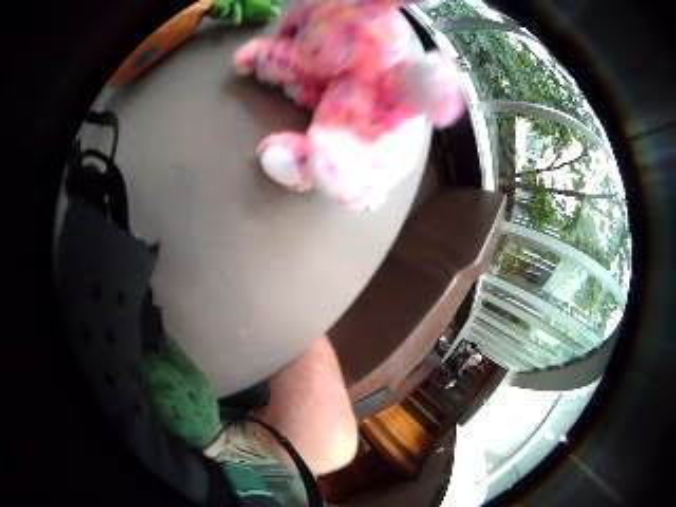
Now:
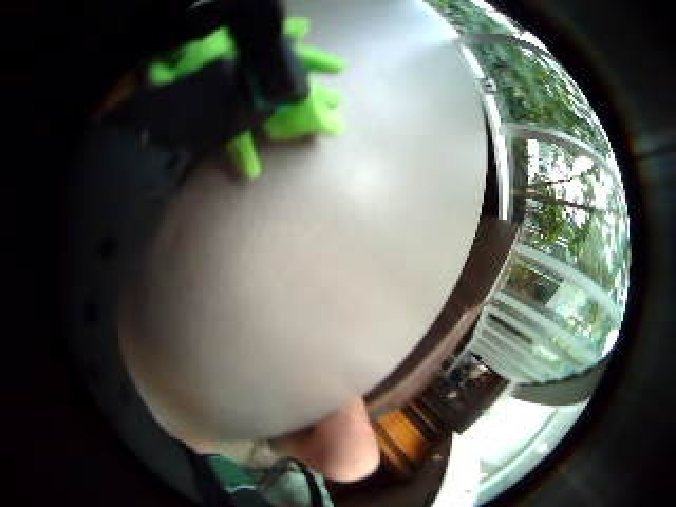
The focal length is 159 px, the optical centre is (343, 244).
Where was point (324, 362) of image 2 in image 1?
[236, 189]
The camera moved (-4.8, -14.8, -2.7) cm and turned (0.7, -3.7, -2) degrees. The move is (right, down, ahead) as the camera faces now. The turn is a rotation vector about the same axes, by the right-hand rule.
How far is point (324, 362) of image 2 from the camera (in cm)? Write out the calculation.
In image 1: (236, 189)
Lens distortion: too large to triangulate
Depth: about 12.5 cm
